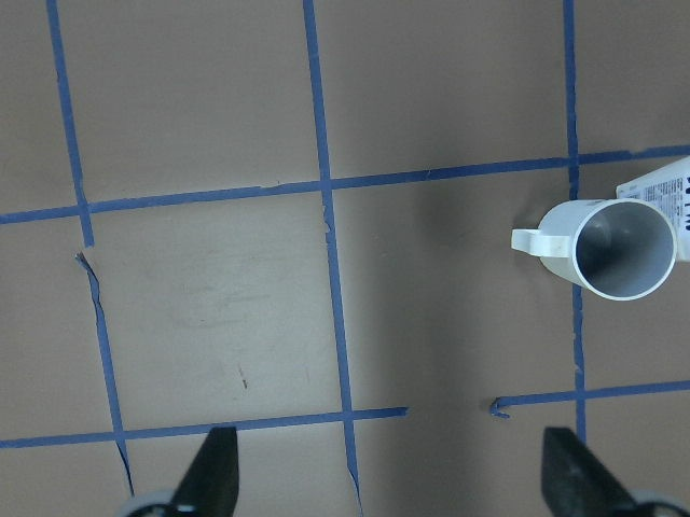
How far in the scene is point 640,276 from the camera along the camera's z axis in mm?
424

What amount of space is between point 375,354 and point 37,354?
13.69 inches

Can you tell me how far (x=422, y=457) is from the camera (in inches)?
20.68

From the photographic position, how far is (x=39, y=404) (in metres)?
0.520

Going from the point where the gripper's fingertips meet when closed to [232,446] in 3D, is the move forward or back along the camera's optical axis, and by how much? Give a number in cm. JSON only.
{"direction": "back", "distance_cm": 2.2}

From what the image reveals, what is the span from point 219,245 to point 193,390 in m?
0.155

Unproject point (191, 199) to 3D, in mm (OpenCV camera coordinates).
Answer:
(-154, -60, 491)

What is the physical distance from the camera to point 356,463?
52.7cm

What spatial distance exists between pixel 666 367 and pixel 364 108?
403mm

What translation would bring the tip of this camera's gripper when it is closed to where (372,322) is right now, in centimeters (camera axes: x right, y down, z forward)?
(1.2, 0.6, 34.6)

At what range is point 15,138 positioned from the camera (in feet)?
1.585

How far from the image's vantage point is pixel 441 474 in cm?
52.8

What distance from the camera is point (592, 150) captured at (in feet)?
1.580

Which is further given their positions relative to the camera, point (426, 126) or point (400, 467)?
point (400, 467)

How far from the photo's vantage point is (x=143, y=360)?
51.4 centimetres

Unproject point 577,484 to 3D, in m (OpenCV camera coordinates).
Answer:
(0.057, 0.055, 0.123)

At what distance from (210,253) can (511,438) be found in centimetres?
36.4

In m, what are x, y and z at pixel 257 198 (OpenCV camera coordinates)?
(-0.089, -0.061, 0.490)

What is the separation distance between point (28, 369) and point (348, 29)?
1.540 feet

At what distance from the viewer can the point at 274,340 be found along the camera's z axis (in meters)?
0.510

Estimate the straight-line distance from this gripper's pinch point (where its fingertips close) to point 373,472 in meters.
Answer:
0.404

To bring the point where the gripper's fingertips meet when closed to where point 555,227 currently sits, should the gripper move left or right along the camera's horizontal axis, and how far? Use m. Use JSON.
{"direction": "right", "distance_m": 0.168}

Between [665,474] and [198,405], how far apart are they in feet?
1.628

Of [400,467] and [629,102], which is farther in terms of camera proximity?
[400,467]

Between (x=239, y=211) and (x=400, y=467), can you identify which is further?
(x=400, y=467)
